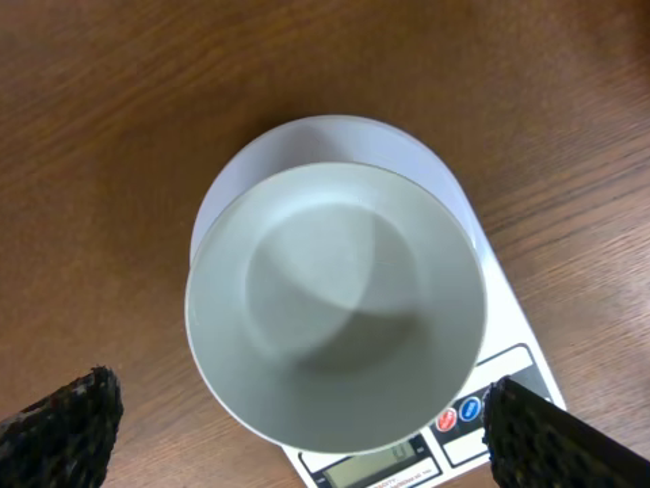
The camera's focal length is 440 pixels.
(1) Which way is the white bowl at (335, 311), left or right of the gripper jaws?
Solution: Right.
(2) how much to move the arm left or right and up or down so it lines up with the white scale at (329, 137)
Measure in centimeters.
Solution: Right 0.9 centimetres, up 2.5 centimetres.
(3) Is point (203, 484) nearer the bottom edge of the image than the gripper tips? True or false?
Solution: True.
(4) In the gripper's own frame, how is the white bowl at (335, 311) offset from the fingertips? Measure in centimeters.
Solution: Right 1.3 centimetres, down 5.4 centimetres, forward 11.3 centimetres.
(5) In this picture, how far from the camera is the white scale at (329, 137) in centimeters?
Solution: Approximately 21.2 centimetres.
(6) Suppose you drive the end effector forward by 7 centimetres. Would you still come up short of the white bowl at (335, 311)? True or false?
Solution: True.
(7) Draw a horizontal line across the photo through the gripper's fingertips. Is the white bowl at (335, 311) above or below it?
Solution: Above.
